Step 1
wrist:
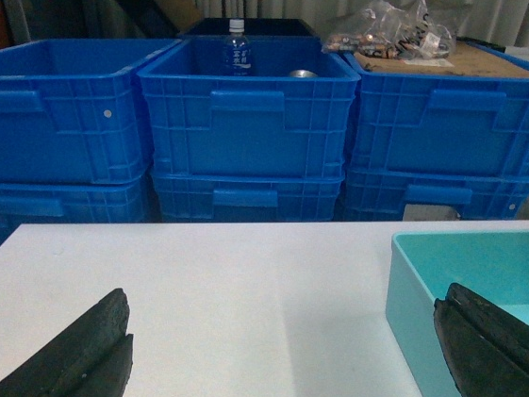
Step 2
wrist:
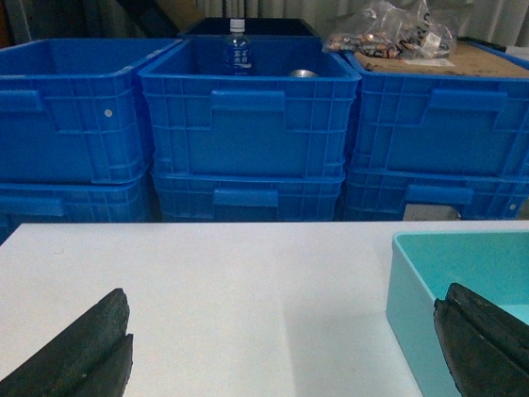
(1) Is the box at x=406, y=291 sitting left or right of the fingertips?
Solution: right
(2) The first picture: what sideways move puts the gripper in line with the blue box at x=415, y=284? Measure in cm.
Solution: 13.2 right
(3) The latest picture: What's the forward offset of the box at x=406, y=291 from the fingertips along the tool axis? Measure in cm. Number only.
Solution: 19.1
